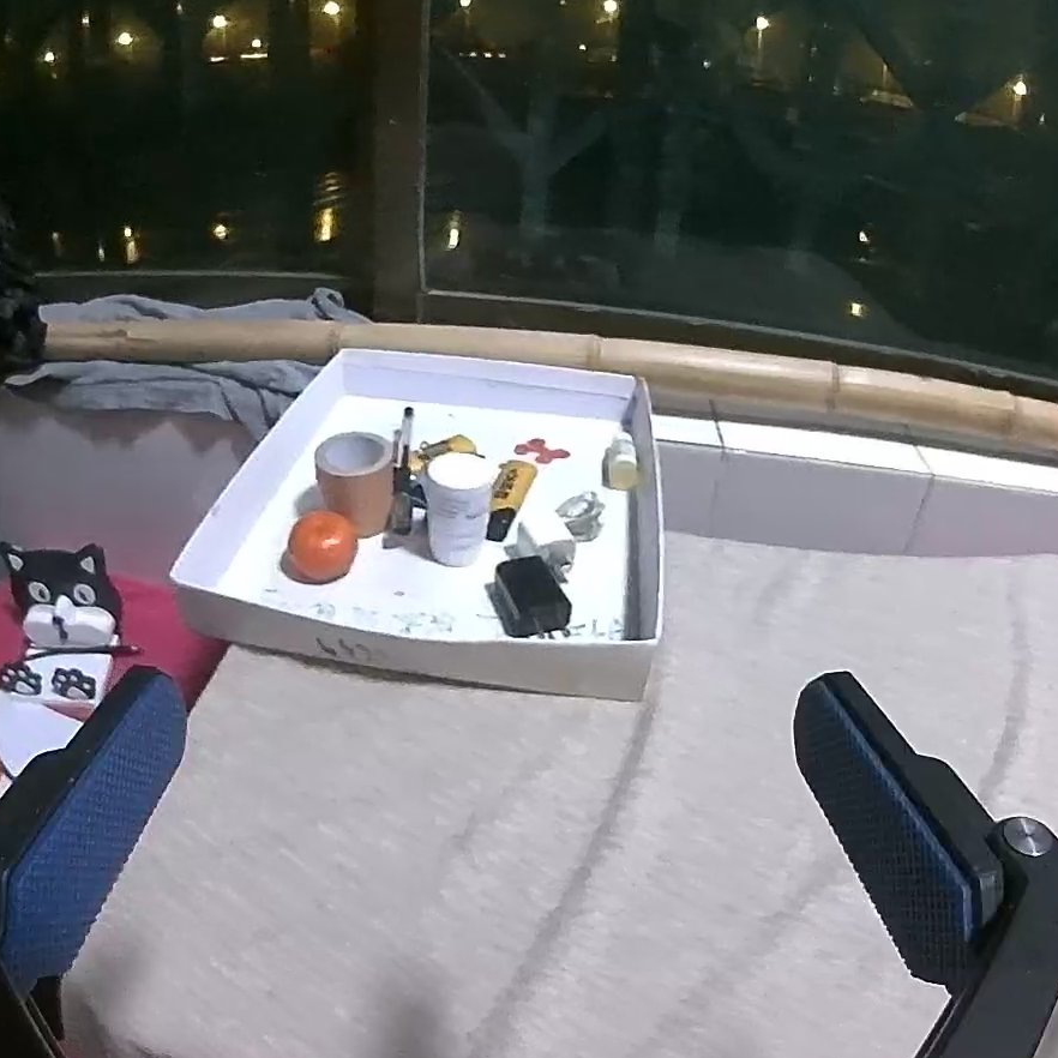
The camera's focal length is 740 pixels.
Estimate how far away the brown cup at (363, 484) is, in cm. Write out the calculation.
Physical size ≈ 4.4 cm
Edge pixels: (318, 484), (391, 484)
Size in pixels = 391 - 318 = 73 px
Distance from the camera = focal length · physical size / size in pixels = 740 · 4.4 / 73 = 44.6 cm
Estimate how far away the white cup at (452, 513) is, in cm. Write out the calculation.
Physical size ≈ 6.6 cm
Edge pixels: (443, 563), (463, 453)
Size in pixels = √((463 - 443)² + (563 - 453)²) = 112 px
Distance from the camera = focal length · physical size / size in pixels = 740 · 6.6 / 112 = 43.6 cm
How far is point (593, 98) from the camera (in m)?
0.57
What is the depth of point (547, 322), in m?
0.66
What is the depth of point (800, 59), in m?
0.53
